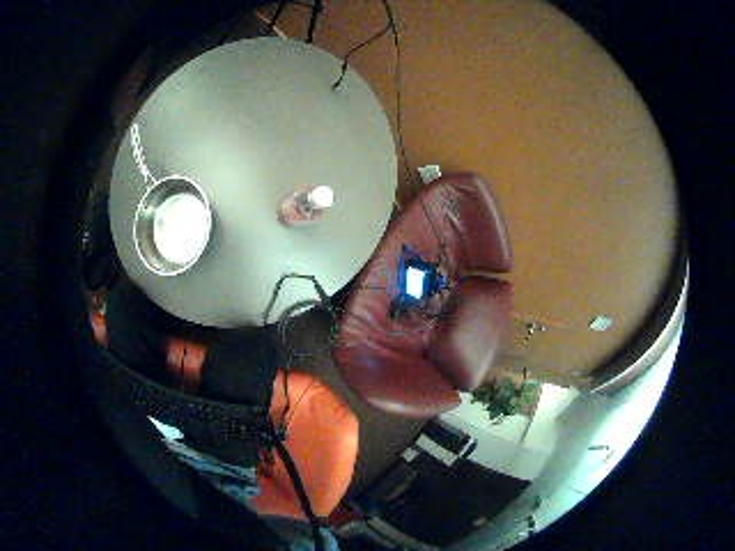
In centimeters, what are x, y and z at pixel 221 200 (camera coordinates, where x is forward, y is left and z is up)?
(28.2, 32.7, 14.0)

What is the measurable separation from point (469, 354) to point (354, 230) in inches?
31.06

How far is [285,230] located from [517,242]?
3.275 feet

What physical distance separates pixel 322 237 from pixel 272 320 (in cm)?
24.7

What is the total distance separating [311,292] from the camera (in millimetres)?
437

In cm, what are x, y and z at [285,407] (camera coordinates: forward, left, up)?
(32.9, 22.2, -36.3)

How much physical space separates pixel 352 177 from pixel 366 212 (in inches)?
4.45

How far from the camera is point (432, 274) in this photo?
570mm

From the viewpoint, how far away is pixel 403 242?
0.609 metres

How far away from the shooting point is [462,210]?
0.693m

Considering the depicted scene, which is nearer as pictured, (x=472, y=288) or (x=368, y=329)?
(x=368, y=329)

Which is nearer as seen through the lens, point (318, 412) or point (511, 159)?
point (318, 412)

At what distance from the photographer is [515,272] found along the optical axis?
2.738 feet

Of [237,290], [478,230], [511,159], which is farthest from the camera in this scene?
[478,230]

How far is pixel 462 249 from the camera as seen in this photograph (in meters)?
0.846

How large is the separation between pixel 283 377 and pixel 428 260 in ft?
2.181

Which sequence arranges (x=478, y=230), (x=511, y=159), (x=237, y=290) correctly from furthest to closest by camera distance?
(x=478, y=230) > (x=511, y=159) > (x=237, y=290)

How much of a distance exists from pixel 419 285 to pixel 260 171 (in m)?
0.582

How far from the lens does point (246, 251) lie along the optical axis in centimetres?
33.2

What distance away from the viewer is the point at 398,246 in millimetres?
596

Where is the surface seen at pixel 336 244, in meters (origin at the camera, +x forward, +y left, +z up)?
(0.474, 0.101, 0.058)

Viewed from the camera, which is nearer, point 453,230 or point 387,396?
point 387,396

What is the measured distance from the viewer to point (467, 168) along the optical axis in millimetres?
652
